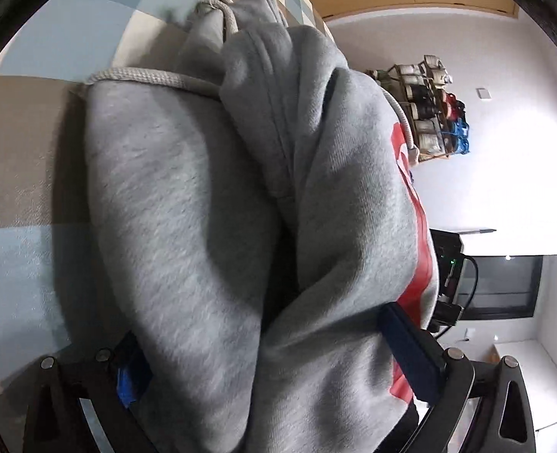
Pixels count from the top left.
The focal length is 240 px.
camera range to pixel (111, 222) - 2.7 inches
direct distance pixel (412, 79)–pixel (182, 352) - 63.2 inches
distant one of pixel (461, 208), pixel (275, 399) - pixel (461, 208)
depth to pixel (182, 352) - 2.8 inches
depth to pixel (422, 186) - 54.9 inches
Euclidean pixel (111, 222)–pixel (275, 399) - 3.8 inches
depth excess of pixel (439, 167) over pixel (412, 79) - 9.7 inches
